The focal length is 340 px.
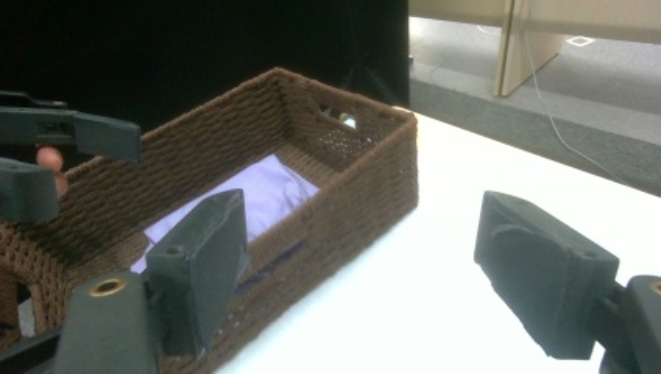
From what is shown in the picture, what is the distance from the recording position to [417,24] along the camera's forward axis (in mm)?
2566

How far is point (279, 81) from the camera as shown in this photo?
1.631ft

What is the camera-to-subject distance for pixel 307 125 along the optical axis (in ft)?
1.67

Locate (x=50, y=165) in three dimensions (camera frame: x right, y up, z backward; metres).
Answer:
(-0.170, 0.013, -0.204)

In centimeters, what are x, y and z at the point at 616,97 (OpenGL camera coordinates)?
(128.3, 40.1, -150.7)

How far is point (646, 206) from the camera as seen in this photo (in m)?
0.37

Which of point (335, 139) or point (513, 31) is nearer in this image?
point (335, 139)

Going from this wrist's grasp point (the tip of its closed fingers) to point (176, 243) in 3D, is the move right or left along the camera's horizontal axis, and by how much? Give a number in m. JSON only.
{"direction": "left", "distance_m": 0.036}

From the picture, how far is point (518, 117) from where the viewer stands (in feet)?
5.08

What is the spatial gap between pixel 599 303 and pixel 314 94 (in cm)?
41.2

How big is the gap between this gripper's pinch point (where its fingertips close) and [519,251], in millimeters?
52

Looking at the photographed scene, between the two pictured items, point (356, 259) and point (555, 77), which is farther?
point (555, 77)

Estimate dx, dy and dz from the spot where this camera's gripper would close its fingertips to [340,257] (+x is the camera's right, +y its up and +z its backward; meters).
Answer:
(0.002, -0.068, -0.242)

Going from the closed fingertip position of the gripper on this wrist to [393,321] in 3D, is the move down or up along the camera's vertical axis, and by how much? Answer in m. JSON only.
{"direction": "down", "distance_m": 0.118}

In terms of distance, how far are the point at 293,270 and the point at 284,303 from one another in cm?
4.0

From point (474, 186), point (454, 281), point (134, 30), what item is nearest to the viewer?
point (454, 281)

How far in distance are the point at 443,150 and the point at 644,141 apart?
1310 mm

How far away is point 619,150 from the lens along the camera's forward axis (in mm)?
1289

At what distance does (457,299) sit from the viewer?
0.32 metres

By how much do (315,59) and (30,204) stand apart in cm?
136.5

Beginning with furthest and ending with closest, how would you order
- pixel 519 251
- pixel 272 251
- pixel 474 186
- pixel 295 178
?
pixel 295 178 > pixel 474 186 > pixel 272 251 > pixel 519 251

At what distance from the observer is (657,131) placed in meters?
1.31

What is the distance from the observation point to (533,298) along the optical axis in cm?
7.0

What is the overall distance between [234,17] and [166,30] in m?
0.22

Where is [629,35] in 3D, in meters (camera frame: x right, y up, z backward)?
(1.051, 0.534, -1.186)

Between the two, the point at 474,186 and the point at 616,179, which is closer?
the point at 474,186

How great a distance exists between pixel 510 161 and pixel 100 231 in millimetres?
551
